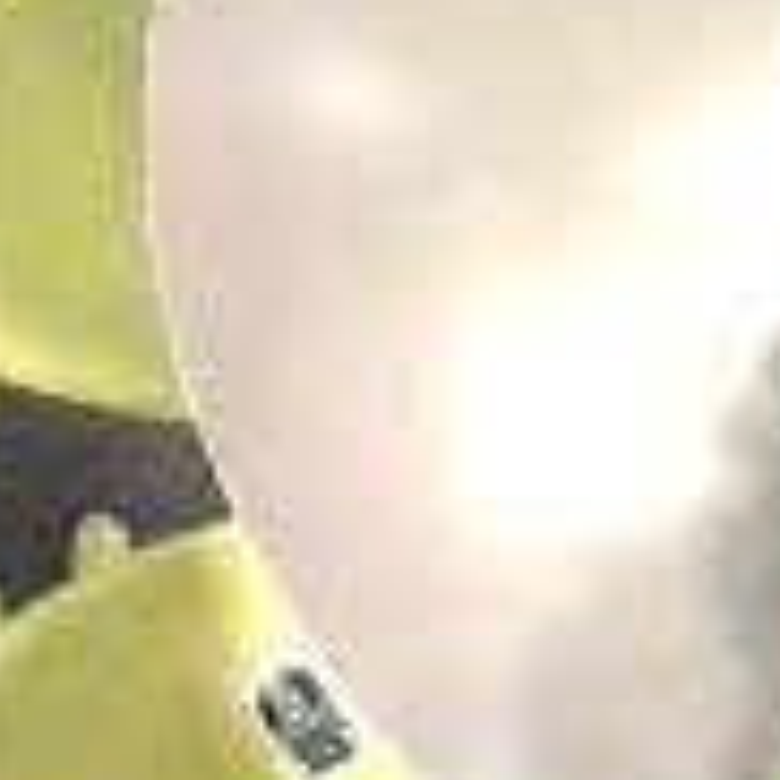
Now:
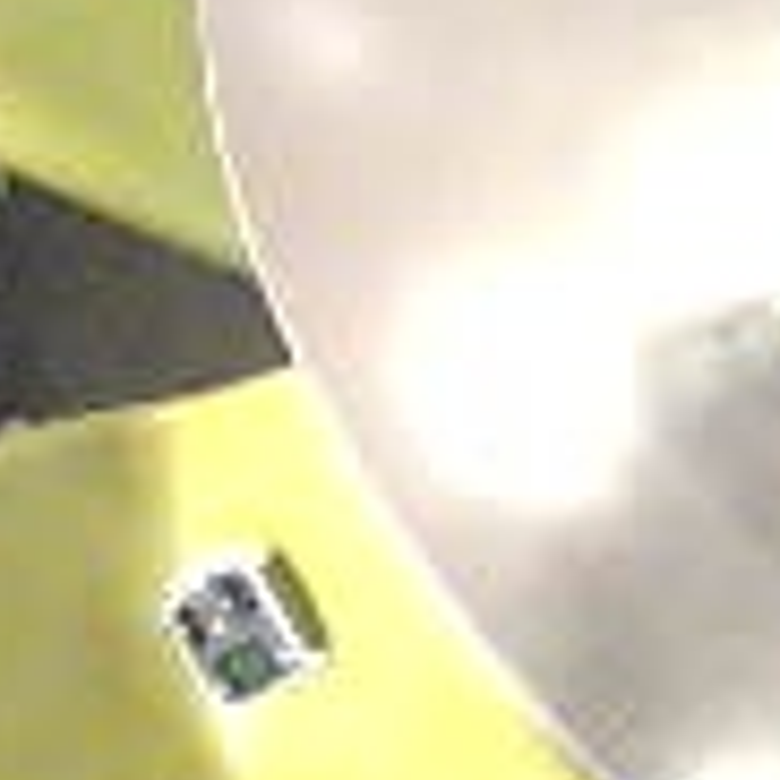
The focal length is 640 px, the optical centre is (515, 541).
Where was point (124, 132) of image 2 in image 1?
[138, 347]
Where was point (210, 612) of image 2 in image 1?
[283, 704]
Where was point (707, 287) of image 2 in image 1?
[546, 556]
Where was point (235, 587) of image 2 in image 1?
[303, 681]
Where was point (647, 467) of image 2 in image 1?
[521, 686]
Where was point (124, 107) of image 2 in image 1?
[133, 323]
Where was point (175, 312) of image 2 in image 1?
hidden
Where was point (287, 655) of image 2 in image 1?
[353, 736]
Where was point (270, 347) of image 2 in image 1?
hidden
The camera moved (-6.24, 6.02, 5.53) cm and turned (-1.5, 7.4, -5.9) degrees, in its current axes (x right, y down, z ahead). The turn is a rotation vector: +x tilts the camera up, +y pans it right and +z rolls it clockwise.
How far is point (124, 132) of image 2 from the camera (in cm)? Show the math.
Match in image 1: (138, 347)
Lens distortion: too large to triangulate
Estimated depth ≈ 27.6 cm
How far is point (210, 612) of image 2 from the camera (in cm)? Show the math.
Match in image 1: (283, 704)
Lens distortion: too large to triangulate
Estimated depth ≈ 60.0 cm
